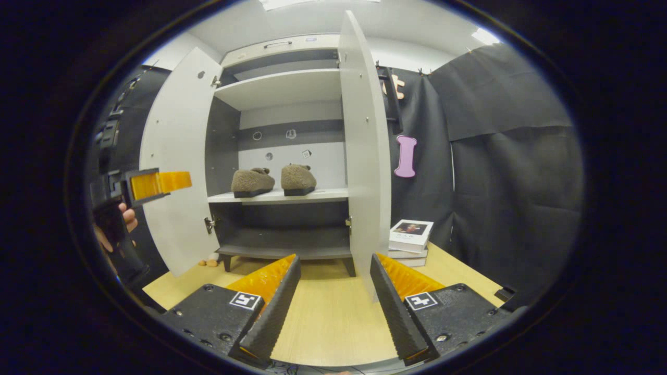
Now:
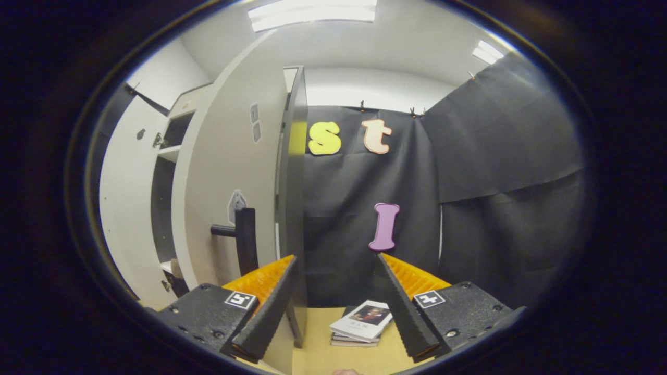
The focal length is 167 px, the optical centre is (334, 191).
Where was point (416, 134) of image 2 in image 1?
[425, 87]
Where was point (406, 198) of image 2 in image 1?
[421, 135]
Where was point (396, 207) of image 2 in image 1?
[414, 140]
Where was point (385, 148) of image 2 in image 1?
[401, 95]
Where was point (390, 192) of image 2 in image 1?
[408, 130]
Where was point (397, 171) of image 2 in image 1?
[412, 113]
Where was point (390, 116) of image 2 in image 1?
[402, 73]
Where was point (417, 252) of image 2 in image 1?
[435, 181]
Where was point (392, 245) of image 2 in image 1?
[413, 173]
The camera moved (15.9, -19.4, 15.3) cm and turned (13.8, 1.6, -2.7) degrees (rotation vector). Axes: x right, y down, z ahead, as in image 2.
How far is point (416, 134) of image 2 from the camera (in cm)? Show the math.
Same point in image 1: (425, 87)
Lens distortion: too large to triangulate
Depth ≈ 88.2 cm
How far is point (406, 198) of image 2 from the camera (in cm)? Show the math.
Same point in image 1: (421, 135)
Lens distortion: too large to triangulate
Depth ≈ 83.6 cm
